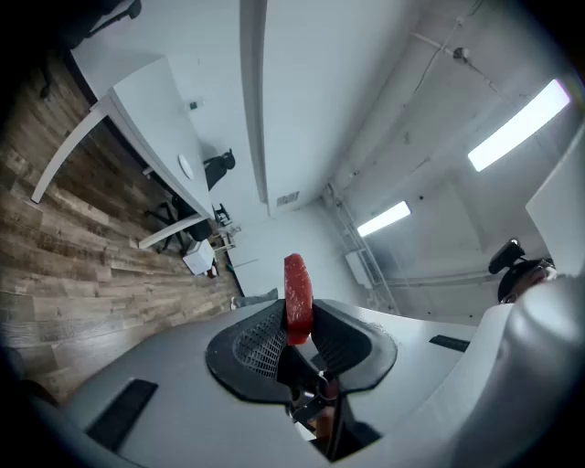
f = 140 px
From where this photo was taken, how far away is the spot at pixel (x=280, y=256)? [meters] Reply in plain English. The distance between the lens and the spot at pixel (x=280, y=256) is 3.22 metres.
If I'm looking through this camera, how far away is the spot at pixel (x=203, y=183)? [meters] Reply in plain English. The distance from the camera to the spot at pixel (x=203, y=183) comes out to 0.93 metres.
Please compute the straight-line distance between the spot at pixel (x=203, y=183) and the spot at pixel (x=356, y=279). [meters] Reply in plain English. As the crow flies, the spot at pixel (x=203, y=183) to the spot at pixel (x=356, y=279) is 3.47 metres.
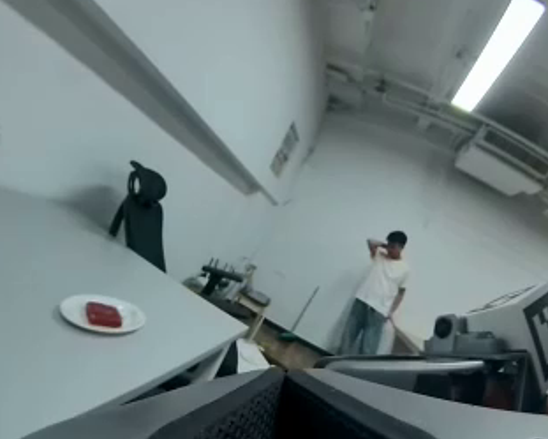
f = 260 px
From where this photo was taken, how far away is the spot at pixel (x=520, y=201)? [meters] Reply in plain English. The distance between the lens and the spot at pixel (x=520, y=201) is 2.54 metres.
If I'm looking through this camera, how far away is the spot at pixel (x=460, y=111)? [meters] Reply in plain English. The distance from the camera to the spot at pixel (x=460, y=111) comes out to 2.27 metres.
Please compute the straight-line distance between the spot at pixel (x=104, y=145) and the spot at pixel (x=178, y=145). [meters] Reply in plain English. As the crow flies, the spot at pixel (x=104, y=145) to the spot at pixel (x=178, y=145) is 0.48 metres.
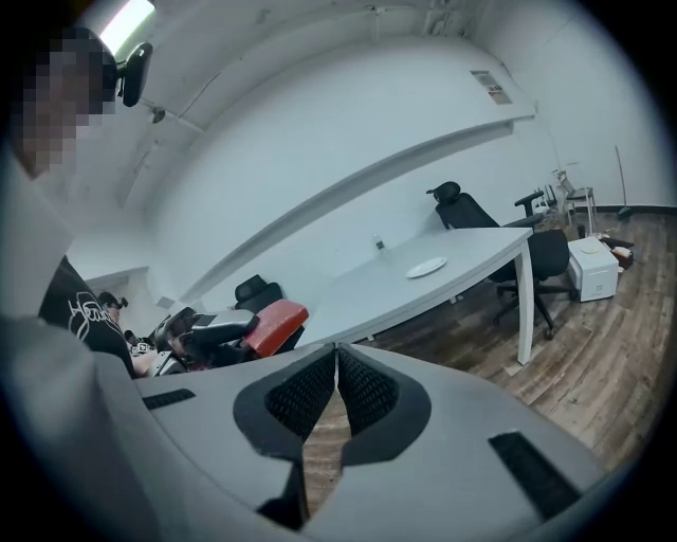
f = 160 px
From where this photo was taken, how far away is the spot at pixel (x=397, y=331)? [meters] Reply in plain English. The distance between the lens and the spot at pixel (x=397, y=331) is 1.38 metres.
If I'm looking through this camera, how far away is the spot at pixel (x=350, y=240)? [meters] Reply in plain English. The distance from the camera to the spot at pixel (x=350, y=240) comes out to 1.33 metres.
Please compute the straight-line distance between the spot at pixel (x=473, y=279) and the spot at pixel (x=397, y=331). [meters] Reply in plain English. As the crow flies, the spot at pixel (x=473, y=279) to the spot at pixel (x=397, y=331) is 1.12 metres.
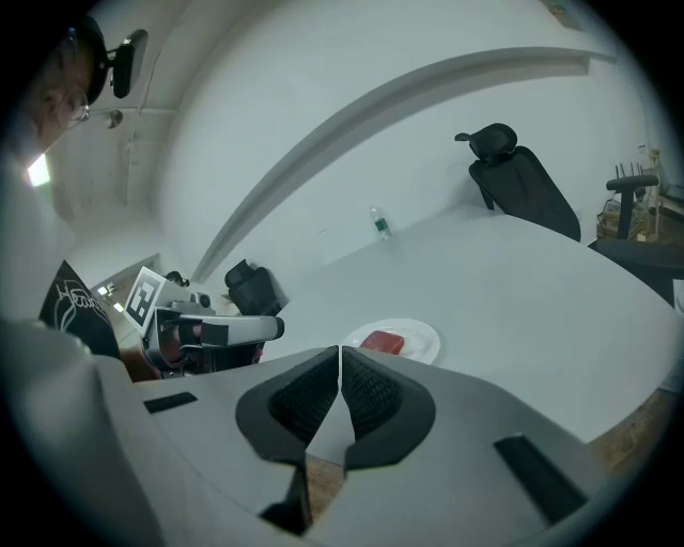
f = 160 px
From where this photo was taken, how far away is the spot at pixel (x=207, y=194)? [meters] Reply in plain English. The distance between the lens and the spot at pixel (x=207, y=194) is 0.99 metres.
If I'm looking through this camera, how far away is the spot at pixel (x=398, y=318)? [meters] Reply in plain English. The distance from the camera to the spot at pixel (x=398, y=318) comes out to 0.26 metres.
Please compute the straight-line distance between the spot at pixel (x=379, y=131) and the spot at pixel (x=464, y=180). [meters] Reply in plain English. As the crow flies, the spot at pixel (x=379, y=131) to the spot at pixel (x=464, y=180) is 0.49 metres.
